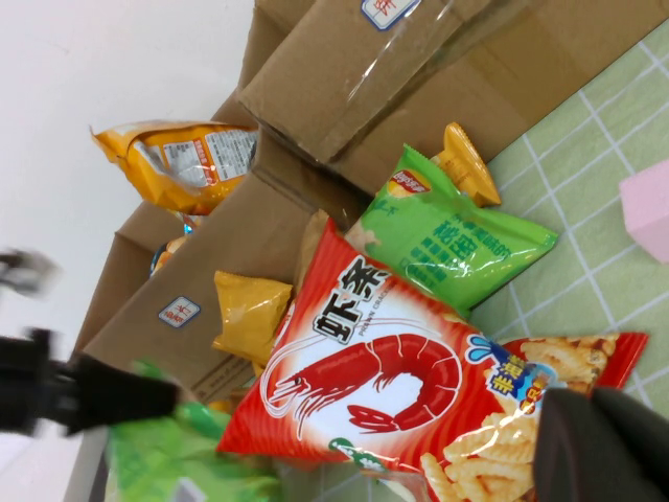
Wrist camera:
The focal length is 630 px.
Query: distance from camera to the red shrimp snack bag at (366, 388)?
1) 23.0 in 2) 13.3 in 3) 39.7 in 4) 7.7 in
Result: 2
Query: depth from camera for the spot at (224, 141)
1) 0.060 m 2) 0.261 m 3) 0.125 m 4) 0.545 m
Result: 4
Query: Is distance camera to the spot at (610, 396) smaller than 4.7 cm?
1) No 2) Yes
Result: 1
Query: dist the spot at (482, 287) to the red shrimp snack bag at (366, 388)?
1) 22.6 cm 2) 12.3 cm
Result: 2
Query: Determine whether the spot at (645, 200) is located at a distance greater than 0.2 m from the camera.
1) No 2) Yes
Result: 2
